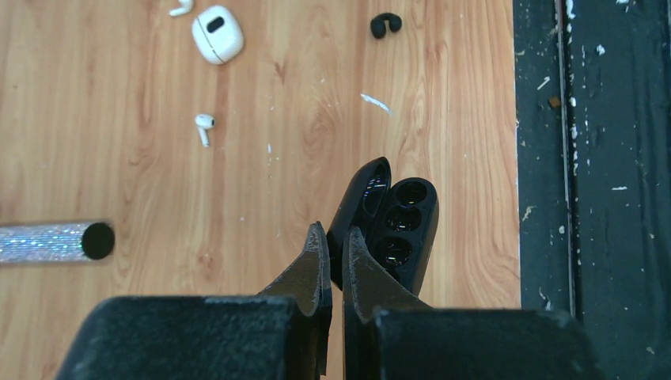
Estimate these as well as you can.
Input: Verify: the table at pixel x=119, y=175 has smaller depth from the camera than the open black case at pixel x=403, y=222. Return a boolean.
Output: False
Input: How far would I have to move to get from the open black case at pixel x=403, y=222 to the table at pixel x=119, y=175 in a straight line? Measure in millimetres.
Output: 339
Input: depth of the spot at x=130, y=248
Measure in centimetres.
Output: 35.0
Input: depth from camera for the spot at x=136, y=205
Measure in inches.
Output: 13.9
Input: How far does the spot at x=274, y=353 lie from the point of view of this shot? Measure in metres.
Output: 0.031
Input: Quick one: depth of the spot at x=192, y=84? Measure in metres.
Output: 0.348
